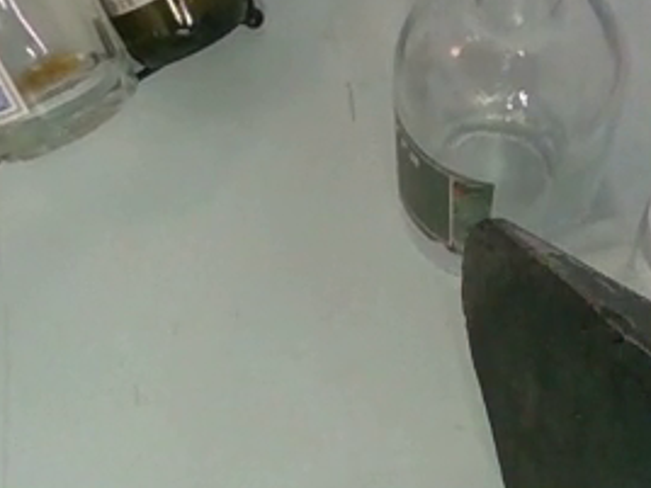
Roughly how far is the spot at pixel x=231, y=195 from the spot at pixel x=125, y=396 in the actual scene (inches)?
approximately 4.7 inches
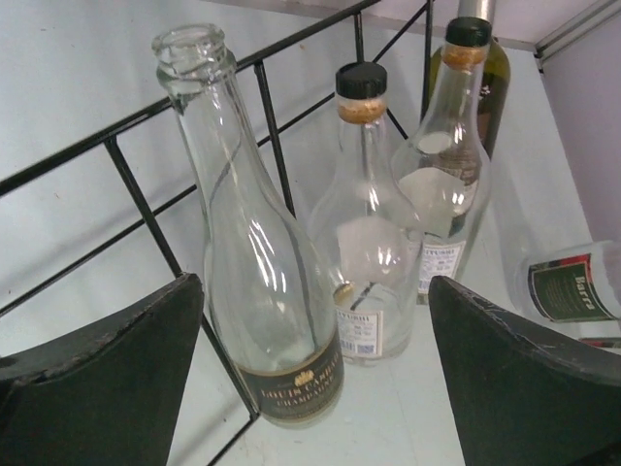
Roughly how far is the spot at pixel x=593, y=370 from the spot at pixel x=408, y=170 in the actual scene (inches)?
approximately 10.8 inches
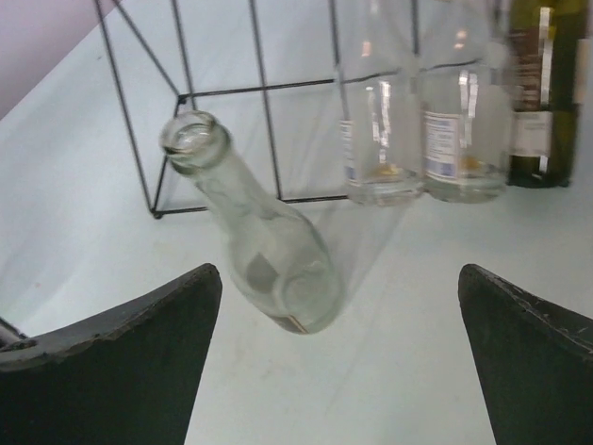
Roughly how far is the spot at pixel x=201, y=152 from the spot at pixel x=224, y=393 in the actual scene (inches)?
approximately 12.7 inches
